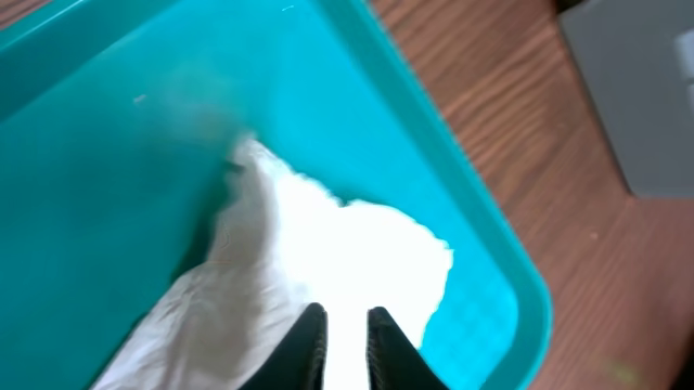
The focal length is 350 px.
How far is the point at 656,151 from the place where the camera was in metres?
0.240

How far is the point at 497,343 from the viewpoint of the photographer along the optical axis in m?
0.234

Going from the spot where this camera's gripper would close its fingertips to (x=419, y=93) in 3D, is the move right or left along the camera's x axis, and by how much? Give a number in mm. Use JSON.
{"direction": "right", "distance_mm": 35}

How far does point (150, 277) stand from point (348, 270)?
8.8 centimetres

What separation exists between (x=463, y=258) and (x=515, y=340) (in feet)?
0.261

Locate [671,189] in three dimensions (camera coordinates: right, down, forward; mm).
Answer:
(233, -5, 251)

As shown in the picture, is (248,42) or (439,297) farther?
(439,297)

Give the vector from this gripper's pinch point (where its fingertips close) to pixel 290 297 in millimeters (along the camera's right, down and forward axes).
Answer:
(-26, 13, 68)

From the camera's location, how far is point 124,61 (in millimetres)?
135

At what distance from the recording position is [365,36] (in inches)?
6.58

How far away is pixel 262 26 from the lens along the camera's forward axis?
154mm

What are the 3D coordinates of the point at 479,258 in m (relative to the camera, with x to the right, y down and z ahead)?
(0.082, 0.039, 0.219)

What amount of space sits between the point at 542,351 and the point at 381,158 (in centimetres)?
17.0

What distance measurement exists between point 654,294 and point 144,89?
409 mm

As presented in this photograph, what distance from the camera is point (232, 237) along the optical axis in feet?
0.492

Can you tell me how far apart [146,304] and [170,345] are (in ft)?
0.064

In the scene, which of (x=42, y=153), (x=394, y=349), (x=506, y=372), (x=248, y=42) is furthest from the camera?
(x=506, y=372)

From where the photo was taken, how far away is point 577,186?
0.251 metres

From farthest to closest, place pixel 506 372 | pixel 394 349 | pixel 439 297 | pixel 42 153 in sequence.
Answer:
pixel 506 372 → pixel 439 297 → pixel 42 153 → pixel 394 349

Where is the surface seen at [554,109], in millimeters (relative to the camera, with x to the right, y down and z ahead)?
(137, -58, 233)

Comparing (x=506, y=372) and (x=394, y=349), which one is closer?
(x=394, y=349)

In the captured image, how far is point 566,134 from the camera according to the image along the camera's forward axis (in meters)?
0.240

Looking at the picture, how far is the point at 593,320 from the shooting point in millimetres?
276

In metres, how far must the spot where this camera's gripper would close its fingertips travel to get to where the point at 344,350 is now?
0.095

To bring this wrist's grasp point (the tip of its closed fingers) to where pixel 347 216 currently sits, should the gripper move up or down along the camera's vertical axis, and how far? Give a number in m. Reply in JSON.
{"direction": "up", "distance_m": 0.024}

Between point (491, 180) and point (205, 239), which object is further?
point (491, 180)

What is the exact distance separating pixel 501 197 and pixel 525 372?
0.115 m
